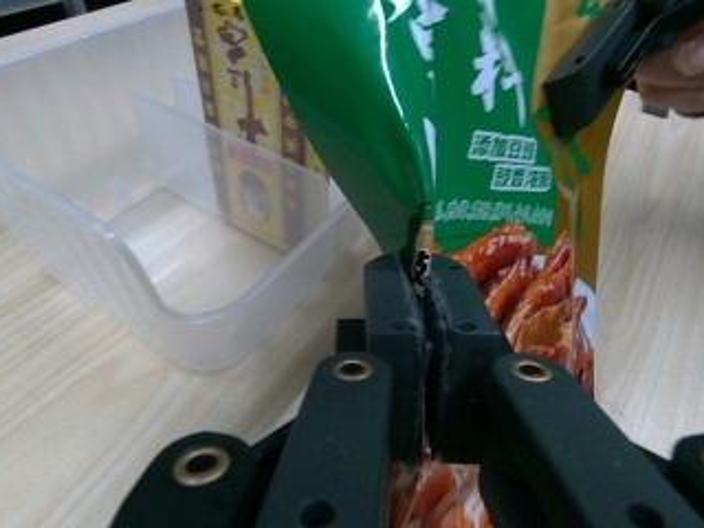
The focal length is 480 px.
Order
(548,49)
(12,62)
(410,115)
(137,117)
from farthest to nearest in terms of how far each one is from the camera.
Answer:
(137,117) → (12,62) → (548,49) → (410,115)

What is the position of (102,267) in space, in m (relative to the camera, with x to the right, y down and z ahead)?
(-0.087, 0.001, 0.169)

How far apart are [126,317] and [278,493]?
0.18 meters

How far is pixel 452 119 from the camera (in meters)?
0.12

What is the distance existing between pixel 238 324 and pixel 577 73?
142 mm

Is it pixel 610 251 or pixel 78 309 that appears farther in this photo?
pixel 610 251

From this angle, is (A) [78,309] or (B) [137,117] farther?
(B) [137,117]

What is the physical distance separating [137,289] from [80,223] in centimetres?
2.7

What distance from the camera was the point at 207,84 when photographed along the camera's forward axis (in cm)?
22.1

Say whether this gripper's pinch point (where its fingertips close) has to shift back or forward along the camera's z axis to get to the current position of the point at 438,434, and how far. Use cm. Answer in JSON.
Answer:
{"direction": "back", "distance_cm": 3.2}

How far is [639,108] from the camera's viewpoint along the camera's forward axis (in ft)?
1.33

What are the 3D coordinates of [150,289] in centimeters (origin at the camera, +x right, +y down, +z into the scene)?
(-6.5, 0.8, 15.7)

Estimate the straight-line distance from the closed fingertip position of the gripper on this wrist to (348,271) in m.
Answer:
0.14

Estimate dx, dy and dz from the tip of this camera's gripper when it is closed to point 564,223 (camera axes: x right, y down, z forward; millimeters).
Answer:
(57, -21, 43)

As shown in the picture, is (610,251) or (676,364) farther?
(610,251)

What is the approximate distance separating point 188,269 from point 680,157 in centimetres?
36.8

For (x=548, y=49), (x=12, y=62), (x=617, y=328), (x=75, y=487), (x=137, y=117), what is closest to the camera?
(x=548, y=49)

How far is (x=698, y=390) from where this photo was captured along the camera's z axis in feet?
0.72

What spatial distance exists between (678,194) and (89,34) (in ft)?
1.23

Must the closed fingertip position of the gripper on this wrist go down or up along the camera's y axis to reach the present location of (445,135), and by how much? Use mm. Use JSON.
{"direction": "up", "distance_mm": 40}

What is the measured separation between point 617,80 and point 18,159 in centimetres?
25.2

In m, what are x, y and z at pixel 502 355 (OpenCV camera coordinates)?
(0.024, 0.015, 0.076)

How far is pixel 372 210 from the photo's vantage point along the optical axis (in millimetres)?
118

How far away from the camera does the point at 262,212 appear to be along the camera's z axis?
0.25m

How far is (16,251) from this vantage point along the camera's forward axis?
0.825 ft

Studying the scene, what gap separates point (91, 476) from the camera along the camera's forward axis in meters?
0.18

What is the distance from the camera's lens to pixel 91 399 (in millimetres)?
199
